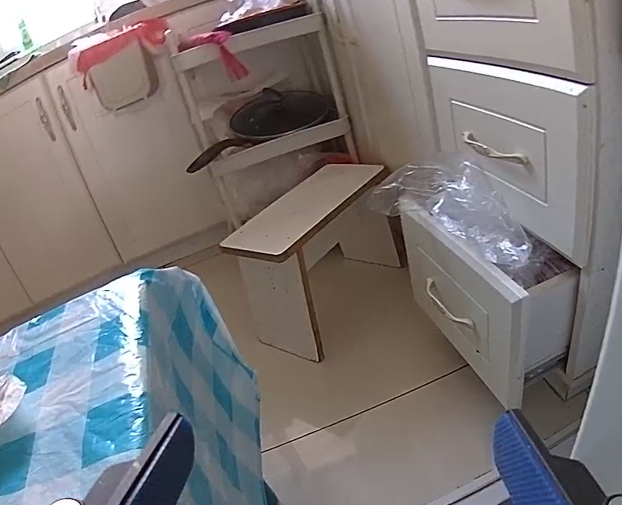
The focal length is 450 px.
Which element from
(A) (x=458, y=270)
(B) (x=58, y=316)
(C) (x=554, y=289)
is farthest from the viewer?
(A) (x=458, y=270)

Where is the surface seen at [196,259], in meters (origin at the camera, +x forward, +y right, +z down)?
(1.393, -0.359, 0.019)

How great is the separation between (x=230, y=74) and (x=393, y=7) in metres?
0.411

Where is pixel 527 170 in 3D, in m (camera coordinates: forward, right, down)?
(0.505, 0.262, -0.107)

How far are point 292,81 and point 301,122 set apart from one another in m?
0.180

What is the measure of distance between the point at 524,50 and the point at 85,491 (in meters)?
0.564

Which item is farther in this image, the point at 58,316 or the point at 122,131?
the point at 122,131

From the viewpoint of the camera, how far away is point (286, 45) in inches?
45.75

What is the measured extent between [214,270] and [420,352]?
2.338ft

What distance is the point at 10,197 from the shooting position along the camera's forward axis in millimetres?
1152

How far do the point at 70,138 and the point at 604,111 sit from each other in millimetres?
1264

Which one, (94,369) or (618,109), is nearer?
(94,369)

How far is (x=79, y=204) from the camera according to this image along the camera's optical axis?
1233 mm

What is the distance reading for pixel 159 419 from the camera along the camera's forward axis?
11.55 inches

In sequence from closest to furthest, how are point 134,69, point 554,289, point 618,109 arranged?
point 618,109
point 554,289
point 134,69

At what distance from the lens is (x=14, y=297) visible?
1282 mm

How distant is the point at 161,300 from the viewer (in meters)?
0.456

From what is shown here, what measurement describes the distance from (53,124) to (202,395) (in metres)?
1.037

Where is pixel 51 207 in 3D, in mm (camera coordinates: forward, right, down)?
(1209, -787, -156)

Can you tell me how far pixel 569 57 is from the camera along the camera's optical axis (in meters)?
0.362

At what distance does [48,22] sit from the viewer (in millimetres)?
1383

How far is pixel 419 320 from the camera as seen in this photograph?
90.4 centimetres

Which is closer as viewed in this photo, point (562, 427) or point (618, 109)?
point (618, 109)
